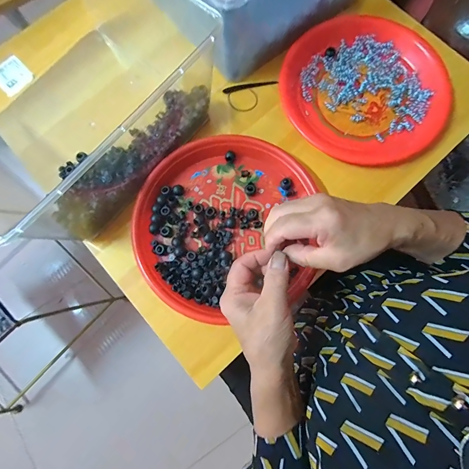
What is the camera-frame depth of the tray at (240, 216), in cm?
37.1
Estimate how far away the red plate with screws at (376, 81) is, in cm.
39.9
